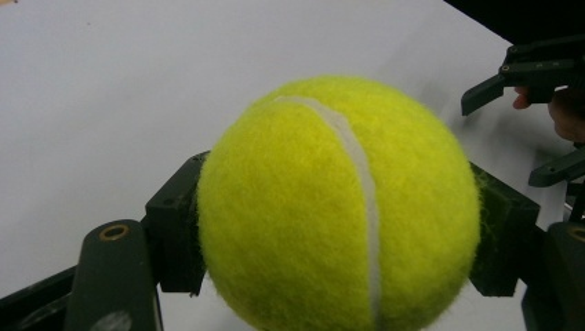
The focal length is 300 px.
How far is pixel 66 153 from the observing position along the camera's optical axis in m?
0.20

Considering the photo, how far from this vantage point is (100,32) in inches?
9.97

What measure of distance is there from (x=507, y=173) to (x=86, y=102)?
37.9 centimetres

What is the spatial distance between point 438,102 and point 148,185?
0.955ft

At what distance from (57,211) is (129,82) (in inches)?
4.37

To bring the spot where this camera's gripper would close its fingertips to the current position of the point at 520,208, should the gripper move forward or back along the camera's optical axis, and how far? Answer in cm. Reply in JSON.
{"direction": "back", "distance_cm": 4.3}

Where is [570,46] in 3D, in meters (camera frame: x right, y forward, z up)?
(0.227, 0.244, 0.098)

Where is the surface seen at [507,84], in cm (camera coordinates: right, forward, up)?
(19.2, 26.5, 7.2)

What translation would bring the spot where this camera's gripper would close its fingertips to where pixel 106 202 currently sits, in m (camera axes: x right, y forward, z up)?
(-0.131, 0.083, -0.022)

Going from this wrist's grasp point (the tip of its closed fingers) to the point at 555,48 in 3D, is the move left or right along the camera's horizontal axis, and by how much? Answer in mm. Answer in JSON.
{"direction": "right", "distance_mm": 210}

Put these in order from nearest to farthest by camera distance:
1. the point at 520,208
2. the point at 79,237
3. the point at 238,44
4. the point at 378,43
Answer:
the point at 520,208
the point at 79,237
the point at 238,44
the point at 378,43

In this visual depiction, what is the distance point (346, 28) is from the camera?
338 millimetres

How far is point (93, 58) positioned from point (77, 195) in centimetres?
11.9

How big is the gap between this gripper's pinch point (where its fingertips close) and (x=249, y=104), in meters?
0.16

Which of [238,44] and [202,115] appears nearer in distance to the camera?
[202,115]

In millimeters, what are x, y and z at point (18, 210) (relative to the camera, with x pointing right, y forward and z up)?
(-167, 181, -27)

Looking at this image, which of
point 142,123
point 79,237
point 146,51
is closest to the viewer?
point 79,237

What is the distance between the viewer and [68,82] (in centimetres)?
22.6

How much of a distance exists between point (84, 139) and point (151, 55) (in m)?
0.09

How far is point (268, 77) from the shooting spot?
0.906 ft

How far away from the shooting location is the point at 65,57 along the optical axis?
23.5 cm

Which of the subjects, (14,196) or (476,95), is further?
(476,95)

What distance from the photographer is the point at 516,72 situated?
0.837 ft

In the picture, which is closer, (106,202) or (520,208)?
(520,208)

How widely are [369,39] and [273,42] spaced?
4.50 inches

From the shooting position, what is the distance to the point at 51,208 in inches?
7.29

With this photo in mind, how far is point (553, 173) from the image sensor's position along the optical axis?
0.21 m
